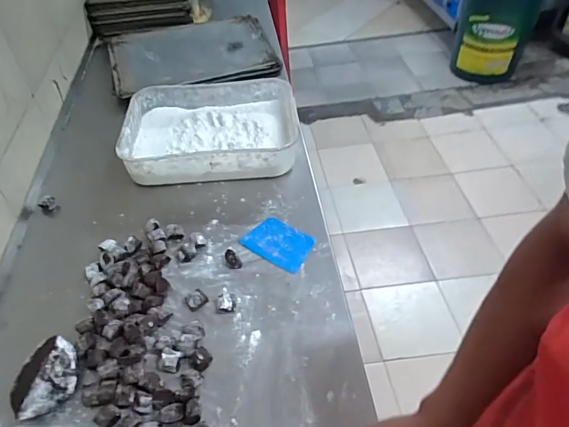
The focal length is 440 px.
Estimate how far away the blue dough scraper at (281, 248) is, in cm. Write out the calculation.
Edges: (243, 235), (302, 266)
Real span: about 12.6 cm
Span in the image = sqrt((302 - 243)^2 + (266 - 235)^2) = 67 px
Distance = focal length * real span / span in the image = 440 * 12.6 / 67 = 82.7 cm
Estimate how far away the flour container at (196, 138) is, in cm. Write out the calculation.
Edges: (117, 139), (299, 127)
Real span: about 42.7 cm
Span in the image = sqrt((299 - 117)^2 + (139 - 127)^2) = 182 px
Distance = focal length * real span / span in the image = 440 * 42.7 / 182 = 103.2 cm
